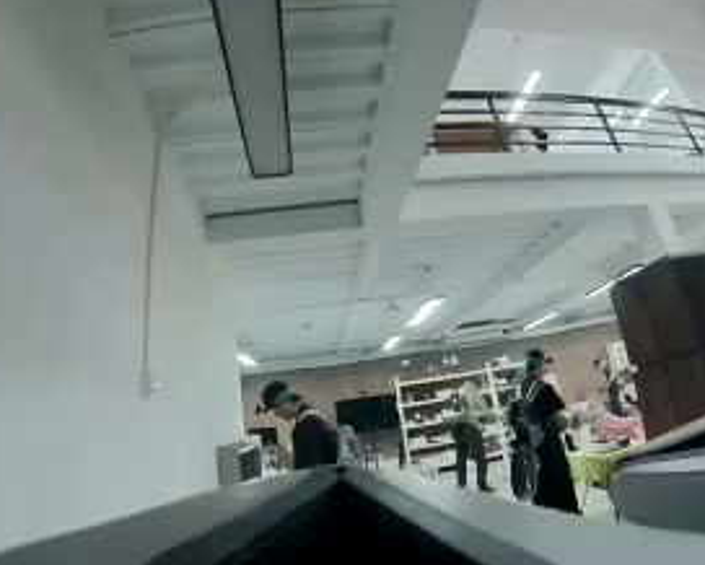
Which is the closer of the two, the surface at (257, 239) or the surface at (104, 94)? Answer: surface at (104, 94)
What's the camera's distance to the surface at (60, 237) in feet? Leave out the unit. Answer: 2.7
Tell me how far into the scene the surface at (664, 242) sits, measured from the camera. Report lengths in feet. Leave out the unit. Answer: 8.1
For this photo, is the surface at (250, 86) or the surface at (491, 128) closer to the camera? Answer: surface at (250, 86)
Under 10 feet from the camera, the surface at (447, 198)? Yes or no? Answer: Yes.
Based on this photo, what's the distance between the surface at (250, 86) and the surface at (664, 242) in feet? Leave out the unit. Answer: 9.8
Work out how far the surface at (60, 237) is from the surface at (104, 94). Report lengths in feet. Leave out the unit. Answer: 1.9
